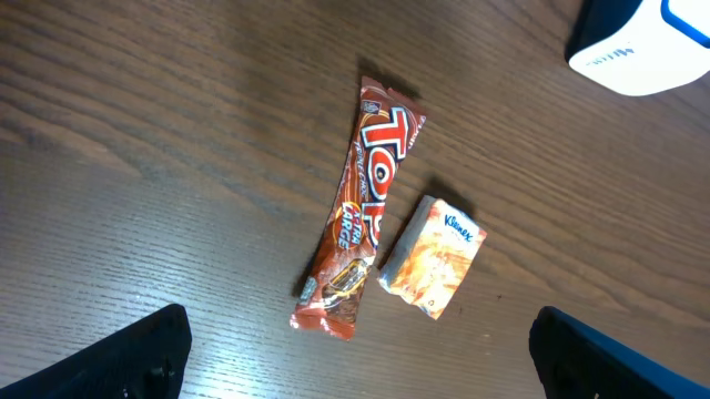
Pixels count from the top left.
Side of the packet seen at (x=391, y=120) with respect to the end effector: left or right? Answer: Right
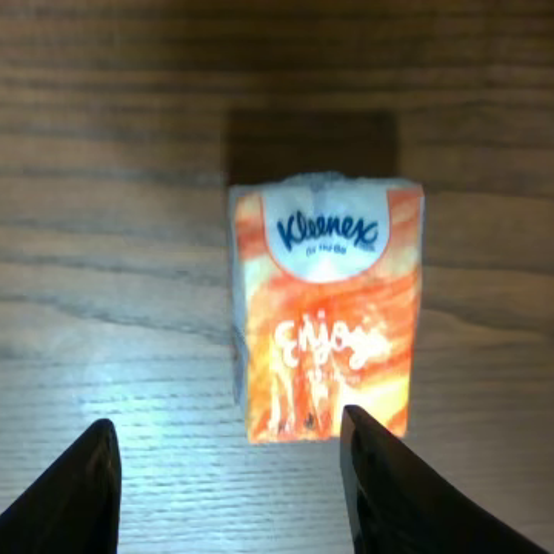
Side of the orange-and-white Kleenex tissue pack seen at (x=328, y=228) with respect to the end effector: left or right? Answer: Right
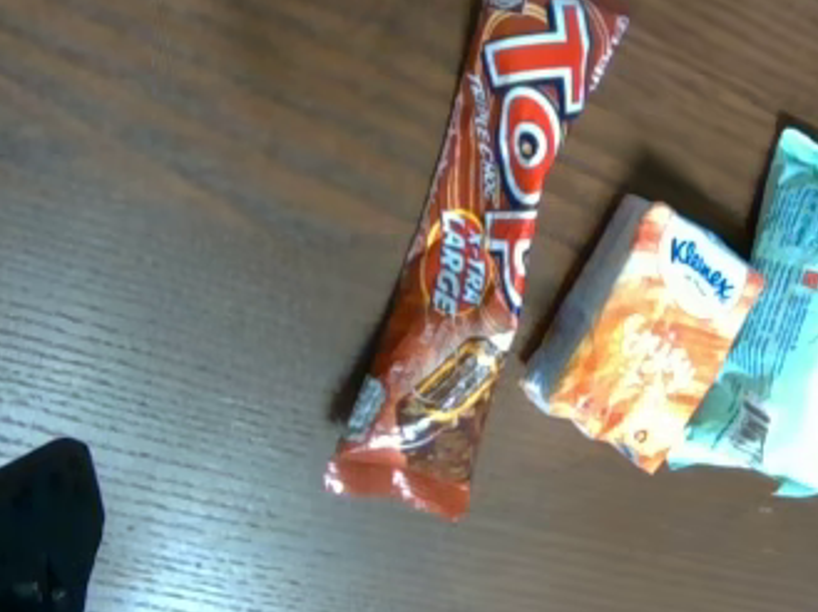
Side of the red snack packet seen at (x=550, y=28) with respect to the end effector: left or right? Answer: Right
